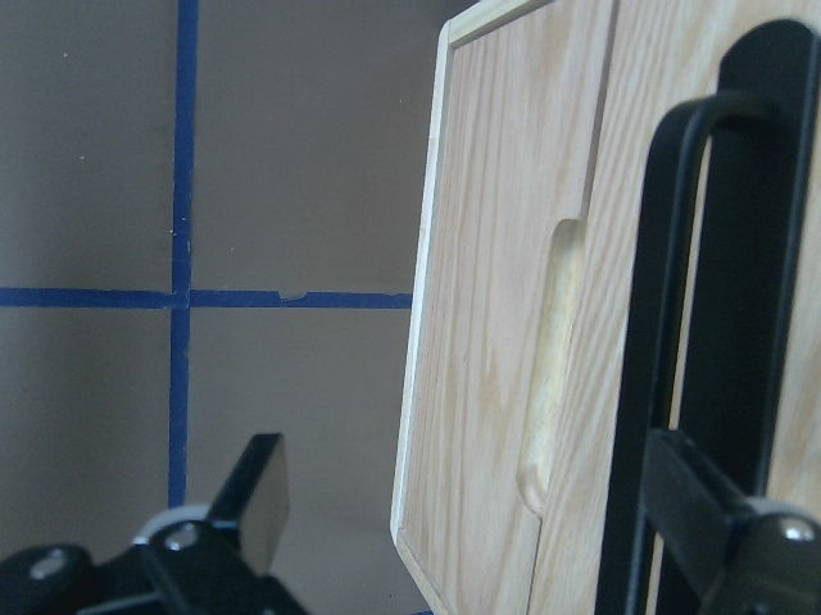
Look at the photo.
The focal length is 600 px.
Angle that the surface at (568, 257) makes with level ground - 69 deg
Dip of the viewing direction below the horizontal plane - 67 deg
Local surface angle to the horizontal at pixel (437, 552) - 89 deg
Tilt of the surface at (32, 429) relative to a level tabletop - 0 deg
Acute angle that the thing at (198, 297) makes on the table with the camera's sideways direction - 5 deg
